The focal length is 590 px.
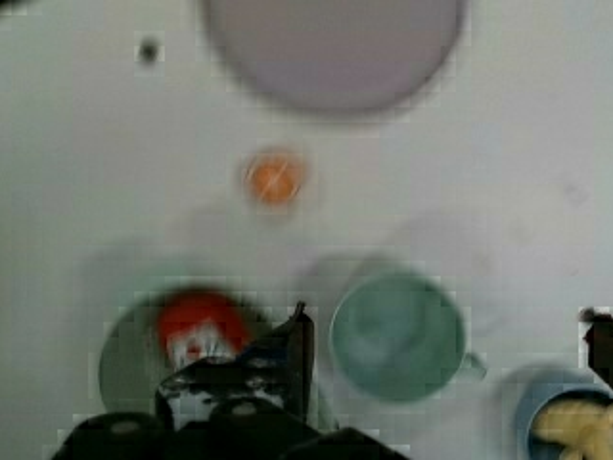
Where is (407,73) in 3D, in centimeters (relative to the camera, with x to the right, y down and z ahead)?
(9.9, -15.4, 57.7)

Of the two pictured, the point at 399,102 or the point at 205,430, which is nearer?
the point at 205,430

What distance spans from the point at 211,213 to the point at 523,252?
30.4cm

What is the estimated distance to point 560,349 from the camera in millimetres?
554

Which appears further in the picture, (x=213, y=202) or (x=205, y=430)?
(x=213, y=202)

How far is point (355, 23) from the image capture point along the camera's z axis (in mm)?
580

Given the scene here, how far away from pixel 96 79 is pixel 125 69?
0.030 metres

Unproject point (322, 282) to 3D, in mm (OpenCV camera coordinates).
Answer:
(16, 51, 569)

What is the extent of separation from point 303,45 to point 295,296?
0.246m

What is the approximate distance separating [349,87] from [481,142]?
141mm

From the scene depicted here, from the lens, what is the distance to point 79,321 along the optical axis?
57.8cm

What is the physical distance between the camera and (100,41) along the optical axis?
59.3 centimetres

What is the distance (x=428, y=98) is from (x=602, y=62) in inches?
6.85

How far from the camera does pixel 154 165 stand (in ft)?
1.916

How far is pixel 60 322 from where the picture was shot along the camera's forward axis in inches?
22.79

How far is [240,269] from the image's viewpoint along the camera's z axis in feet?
1.882

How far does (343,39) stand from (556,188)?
0.254 metres

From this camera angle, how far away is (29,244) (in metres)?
0.587

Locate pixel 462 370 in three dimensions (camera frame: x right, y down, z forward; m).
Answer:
(0.148, 0.134, 0.557)

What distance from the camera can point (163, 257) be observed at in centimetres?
57.8

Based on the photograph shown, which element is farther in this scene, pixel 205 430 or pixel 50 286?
pixel 50 286
